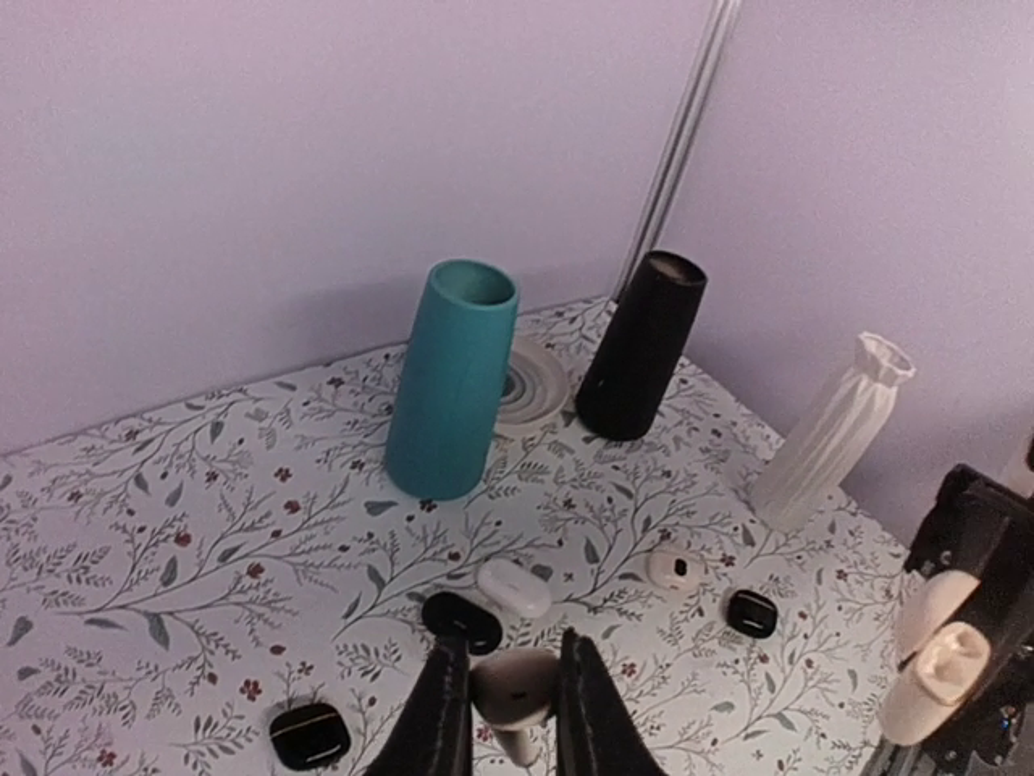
For the black cup at pixel (630,372), the width is 8.2 cm.
To fit around the teal cup at pixel (458,356), the fingers should spread 8.3 cm.
Of the black cup at pixel (630,372) and the white vase at pixel (842,421), the one farther from the camera is the black cup.
As the crow flies, the white vase at pixel (842,421) to the teal cup at pixel (458,356) is 37.9 cm.
